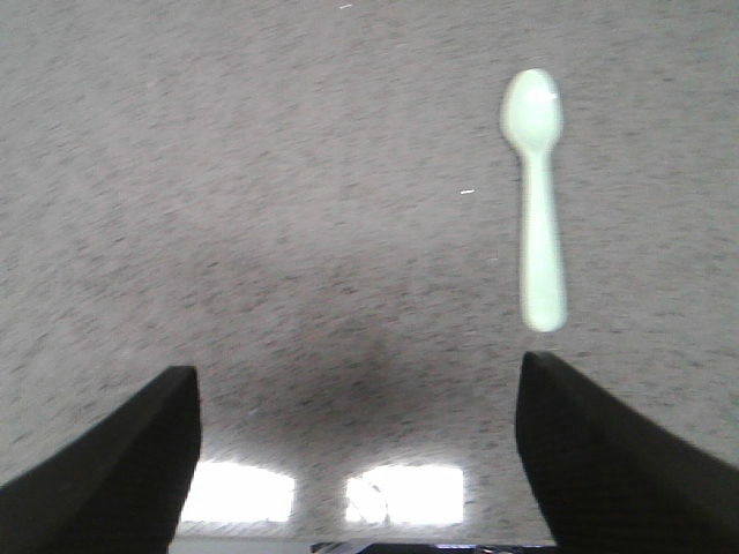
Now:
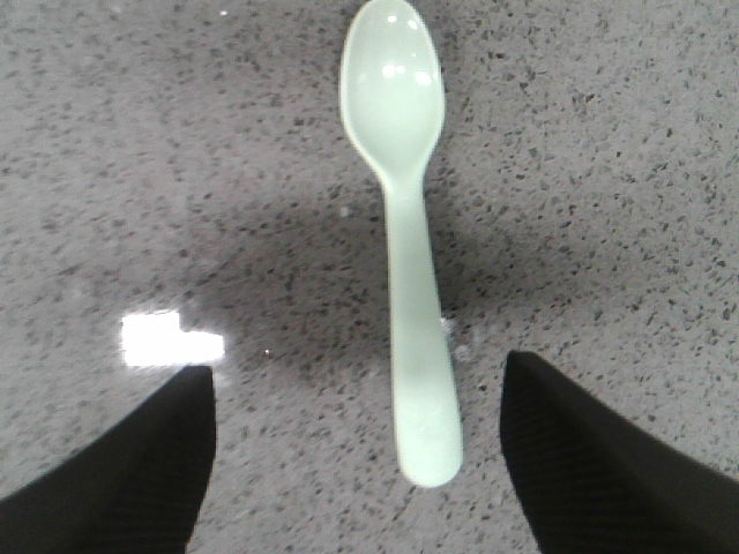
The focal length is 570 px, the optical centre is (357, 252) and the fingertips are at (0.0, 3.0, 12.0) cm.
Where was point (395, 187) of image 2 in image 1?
[532, 159]
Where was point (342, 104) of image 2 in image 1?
[503, 120]
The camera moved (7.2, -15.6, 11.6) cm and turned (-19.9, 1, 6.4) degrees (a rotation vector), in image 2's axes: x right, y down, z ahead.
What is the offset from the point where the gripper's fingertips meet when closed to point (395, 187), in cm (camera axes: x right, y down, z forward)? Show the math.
Match in image 1: (532, 159)
Lens distortion: small
With the camera's turn undone = (532, 159) rotated by (19.9, -1, -6.4) degrees = (519, -87)
Parallax in y = -87 − 187 = -274 px
Pixels from centre = -87 − 252 = -339 px
Depth = (focal length × move down − pixels from centre × move ahead) ÷ parallax = (570 × (-15.6) − (-339) × 11.6) ÷ (-274) = (-8892 − (-3932.4)) ÷ (-274) = -4959.6 ÷ (-274) = 18.1 cm
Right of the camera = (x − centre x) × depth ÷ focal length = (395 − 357) × 18.1 ÷ 570 = 1.2 cm
Down from the camera = (y − centre y) × depth ÷ focal length = (187 − 252) × 18.1 ÷ 570 = -2.1 cm
From the fingertips = (right, down, depth) − fingertips = (1.2, -2.1, 18.1) − (0.0, 3.0, 12.0) = (1.2, -5.1, 6.1) cm
Would closing now pinch that exact spot? no
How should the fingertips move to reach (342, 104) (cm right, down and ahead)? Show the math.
Match in image 1: (503, 120)
Lens distortion: small
With the camera's turn undone = (503, 120) rotated by (19.9, -1, -6.4) degrees = (485, -135)
Parallax in y = -135 − 104 = -239 px
Pixels from centre = -135 − 252 = -387 px
Depth = (focal length × move down − pixels from centre × move ahead) ÷ parallax = (570 × (-15.6) − (-387) × 11.6) ÷ (-239) = (-8892 − (-4489.2)) ÷ (-239) = -4402.8 ÷ (-239) = 18.4 cm
Right of the camera = (x − centre x) × depth ÷ focal length = (342 − 357) × 18.4 ÷ 570 = -0.5 cm
Down from the camera = (y − centre y) × depth ÷ focal length = (104 − 252) × 18.4 ÷ 570 = -4.8 cm
From the fingertips = (right, down, depth) − fingertips = (-0.5, -4.8, 18.4) − (0.0, 3.0, 12.0) = (-0.5, -7.8, 6.4) cm
Would closing now pinch that exact spot? no
